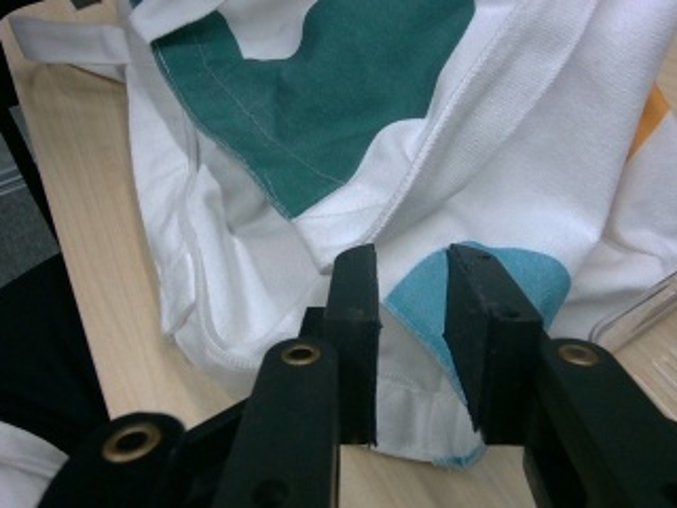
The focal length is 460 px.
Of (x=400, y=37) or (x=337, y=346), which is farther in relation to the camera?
(x=400, y=37)

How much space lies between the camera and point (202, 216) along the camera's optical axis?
197 mm

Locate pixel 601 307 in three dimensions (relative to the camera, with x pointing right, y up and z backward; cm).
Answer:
(10.3, -2.1, -17.2)

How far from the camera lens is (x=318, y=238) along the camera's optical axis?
14.9 cm

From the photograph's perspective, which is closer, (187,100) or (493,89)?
(493,89)

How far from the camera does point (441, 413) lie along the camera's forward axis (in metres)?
0.169

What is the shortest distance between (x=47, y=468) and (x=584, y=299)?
26.6 centimetres

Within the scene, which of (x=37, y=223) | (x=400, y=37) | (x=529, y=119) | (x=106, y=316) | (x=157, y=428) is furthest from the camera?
(x=37, y=223)

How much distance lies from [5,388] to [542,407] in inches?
11.49

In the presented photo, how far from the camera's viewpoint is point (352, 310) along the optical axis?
0.257ft

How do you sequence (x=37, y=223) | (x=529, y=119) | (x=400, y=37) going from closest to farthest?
(x=529, y=119)
(x=400, y=37)
(x=37, y=223)

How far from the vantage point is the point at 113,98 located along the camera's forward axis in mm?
306

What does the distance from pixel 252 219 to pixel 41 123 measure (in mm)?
182

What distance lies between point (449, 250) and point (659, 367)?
12.8cm

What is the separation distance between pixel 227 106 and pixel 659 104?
188 mm

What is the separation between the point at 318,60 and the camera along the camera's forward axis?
0.657 feet

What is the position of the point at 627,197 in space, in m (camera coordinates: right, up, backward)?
(0.121, 0.023, -0.183)

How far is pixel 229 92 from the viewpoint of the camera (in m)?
0.230

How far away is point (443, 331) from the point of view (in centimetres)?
12.4

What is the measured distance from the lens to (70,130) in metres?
0.293

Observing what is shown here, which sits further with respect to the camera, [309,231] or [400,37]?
[400,37]

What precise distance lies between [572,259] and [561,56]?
6.6 cm

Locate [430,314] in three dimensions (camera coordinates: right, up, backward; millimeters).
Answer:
(27, -17, -132)
